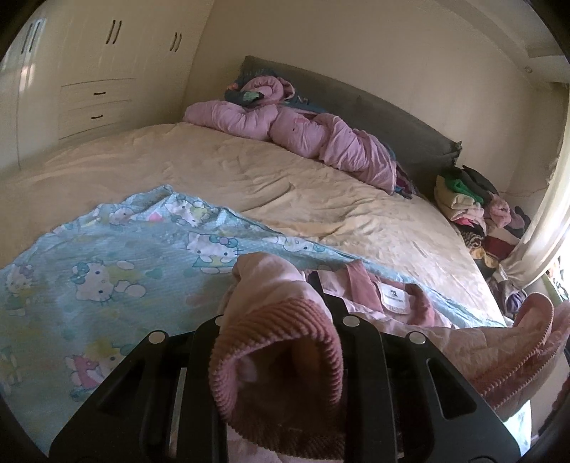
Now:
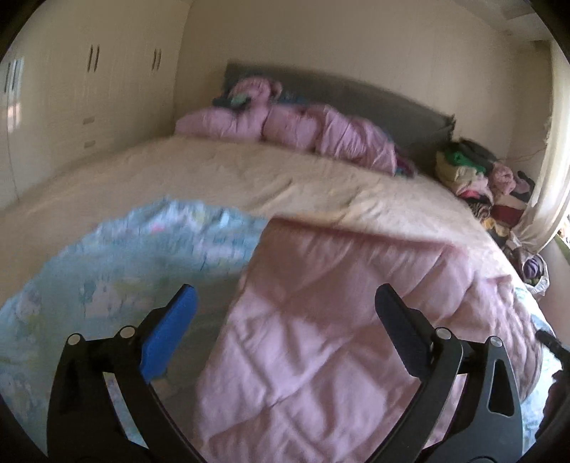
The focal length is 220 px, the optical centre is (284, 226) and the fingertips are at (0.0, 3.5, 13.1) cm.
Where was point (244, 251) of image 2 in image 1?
[238, 252]
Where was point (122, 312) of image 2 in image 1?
[113, 297]
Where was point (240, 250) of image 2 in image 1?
[233, 251]
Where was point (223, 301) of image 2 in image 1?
[213, 299]
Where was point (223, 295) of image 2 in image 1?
[213, 293]
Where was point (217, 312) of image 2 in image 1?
[208, 309]
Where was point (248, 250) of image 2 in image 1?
[241, 251]
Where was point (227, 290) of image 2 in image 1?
[218, 289]
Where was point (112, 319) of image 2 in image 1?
[103, 303]
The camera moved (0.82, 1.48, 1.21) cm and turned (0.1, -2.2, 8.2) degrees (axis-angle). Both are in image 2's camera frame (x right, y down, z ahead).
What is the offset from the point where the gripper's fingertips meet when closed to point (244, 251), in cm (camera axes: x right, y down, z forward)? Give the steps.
Match in image 1: (238, 252)
Lens distortion: small
With the camera's turn undone = (238, 252) rotated by (-0.1, 2.2, -8.2) degrees = (251, 258)
Parallax in x = 251 − 244 = 7 px, too small to triangulate
Estimated depth ≈ 38.5 cm
Right of the camera = (x − centre x) × depth ÷ focal length = (244 − 284) × 38.5 ÷ 220 = -7.0 cm
Down from the camera = (y − centre y) × depth ÷ focal length = (251 − 226) × 38.5 ÷ 220 = 4.4 cm
Offset = (right, down, depth) − fingertips = (-7.0, 4.4, 38.5) − (0.0, 3.5, 13.1) = (-7.0, 0.9, 25.4) cm
Between the fingers? no
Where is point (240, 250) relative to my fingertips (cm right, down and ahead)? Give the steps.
Match in image 1: (233, 251)
Lens distortion: small
With the camera's turn undone = (233, 251) rotated by (-0.1, 2.2, -8.2) degrees = (246, 258)
Parallax in y = 258 − 250 = 8 px, too small to triangulate
Estimated depth ≈ 38.3 cm
Right of the camera = (x − centre x) × depth ÷ focal length = (240 − 284) × 38.3 ÷ 220 = -7.7 cm
Down from the camera = (y − centre y) × depth ÷ focal length = (250 − 226) × 38.3 ÷ 220 = 4.2 cm
Offset = (right, down, depth) − fingertips = (-7.7, 4.2, 38.3) − (0.0, 3.5, 13.1) = (-7.7, 0.7, 25.2) cm
Between the fingers? no
